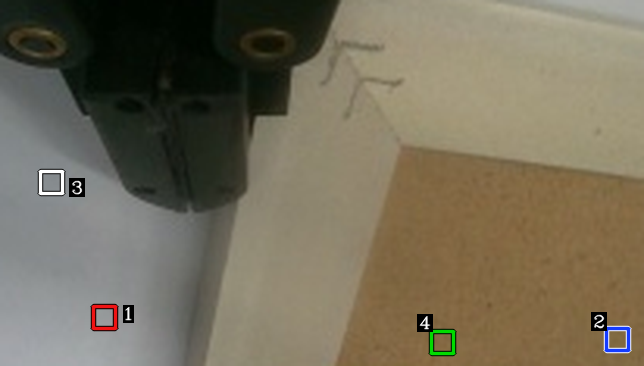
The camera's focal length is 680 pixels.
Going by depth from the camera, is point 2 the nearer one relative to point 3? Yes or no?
no
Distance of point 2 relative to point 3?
13.3 cm
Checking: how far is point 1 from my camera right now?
12.7 cm
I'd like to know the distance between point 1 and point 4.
7.1 cm
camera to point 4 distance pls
14.9 cm
